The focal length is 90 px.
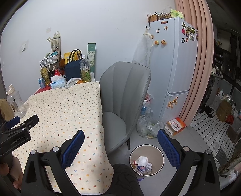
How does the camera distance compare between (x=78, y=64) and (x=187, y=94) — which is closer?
(x=78, y=64)

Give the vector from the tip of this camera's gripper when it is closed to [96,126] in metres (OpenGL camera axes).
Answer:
(-0.098, -0.055, -0.226)

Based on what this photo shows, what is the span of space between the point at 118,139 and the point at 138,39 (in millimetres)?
1211

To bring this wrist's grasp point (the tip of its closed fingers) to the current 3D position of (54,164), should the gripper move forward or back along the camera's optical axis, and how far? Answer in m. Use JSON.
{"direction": "back", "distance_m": 0.085}

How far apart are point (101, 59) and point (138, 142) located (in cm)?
114.6

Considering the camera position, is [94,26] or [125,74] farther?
[94,26]

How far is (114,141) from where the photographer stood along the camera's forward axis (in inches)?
24.47

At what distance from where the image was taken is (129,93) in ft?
2.249

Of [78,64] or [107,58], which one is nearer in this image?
[78,64]

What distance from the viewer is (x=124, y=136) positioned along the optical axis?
66.3 centimetres

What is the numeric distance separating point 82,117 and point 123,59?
3.330 feet

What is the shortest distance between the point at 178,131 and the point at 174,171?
610 mm

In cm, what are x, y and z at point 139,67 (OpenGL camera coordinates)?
(14.0, 26.2, -62.8)

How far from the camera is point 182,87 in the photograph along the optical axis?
0.942 metres

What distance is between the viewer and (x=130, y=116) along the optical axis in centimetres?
63.5

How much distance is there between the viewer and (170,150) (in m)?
0.074

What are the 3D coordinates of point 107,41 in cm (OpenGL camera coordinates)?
(-16.4, 76.7, -95.0)

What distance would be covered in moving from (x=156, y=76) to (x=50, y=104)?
1.144 meters

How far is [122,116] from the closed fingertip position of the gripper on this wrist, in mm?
684

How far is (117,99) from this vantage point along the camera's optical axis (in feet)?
2.636

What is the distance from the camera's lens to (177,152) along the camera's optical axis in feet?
0.202

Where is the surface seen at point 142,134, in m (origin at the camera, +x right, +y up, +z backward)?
(0.286, -0.398, -1.125)

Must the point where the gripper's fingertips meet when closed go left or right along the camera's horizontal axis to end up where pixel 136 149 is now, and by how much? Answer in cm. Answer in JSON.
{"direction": "right", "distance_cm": 11.1}

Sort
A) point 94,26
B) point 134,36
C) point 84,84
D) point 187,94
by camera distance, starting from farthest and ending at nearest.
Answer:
point 187,94 → point 134,36 → point 94,26 → point 84,84

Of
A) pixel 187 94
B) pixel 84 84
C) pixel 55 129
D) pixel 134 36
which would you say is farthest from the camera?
pixel 187 94

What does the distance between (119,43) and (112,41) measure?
9.2cm

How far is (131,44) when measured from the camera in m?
1.046
